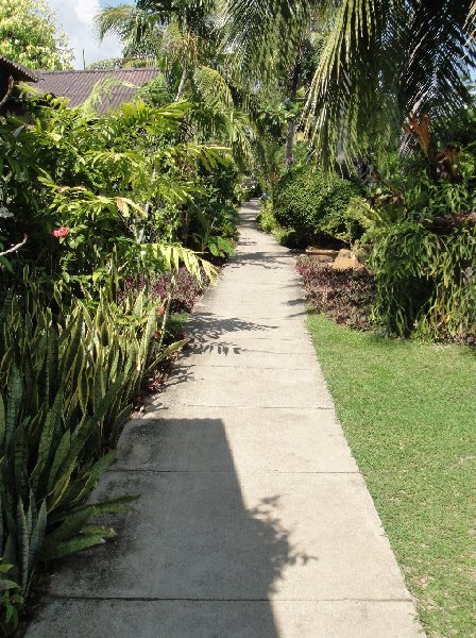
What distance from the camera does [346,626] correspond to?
2.84 metres

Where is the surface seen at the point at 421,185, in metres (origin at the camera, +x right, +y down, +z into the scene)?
(2.28, -1.66, 7.53)

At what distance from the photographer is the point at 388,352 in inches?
286

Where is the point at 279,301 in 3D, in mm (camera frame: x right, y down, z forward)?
(706, -295, 10195)

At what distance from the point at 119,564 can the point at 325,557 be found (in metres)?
1.12

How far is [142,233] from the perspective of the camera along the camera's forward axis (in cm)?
767

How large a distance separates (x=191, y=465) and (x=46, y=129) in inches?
143

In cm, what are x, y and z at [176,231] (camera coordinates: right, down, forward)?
(-121, -174, 1205)

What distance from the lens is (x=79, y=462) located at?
154 inches

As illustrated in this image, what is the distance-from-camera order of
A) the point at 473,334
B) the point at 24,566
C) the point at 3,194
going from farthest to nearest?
the point at 473,334 > the point at 3,194 > the point at 24,566

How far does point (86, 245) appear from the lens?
6.05m

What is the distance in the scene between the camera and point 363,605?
2.98 m

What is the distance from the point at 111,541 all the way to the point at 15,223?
369 cm

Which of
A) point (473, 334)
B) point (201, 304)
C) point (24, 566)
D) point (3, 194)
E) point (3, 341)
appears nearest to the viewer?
point (24, 566)

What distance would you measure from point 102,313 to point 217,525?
2.44 metres

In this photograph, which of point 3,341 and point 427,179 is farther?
point 427,179

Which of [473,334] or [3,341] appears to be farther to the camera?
[473,334]

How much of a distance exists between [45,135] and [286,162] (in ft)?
57.3

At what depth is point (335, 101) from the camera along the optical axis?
26.2 feet

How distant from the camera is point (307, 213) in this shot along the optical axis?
15.0 meters

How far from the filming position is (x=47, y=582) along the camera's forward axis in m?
3.10

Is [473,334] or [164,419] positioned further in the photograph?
[473,334]

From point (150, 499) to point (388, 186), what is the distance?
5406 mm
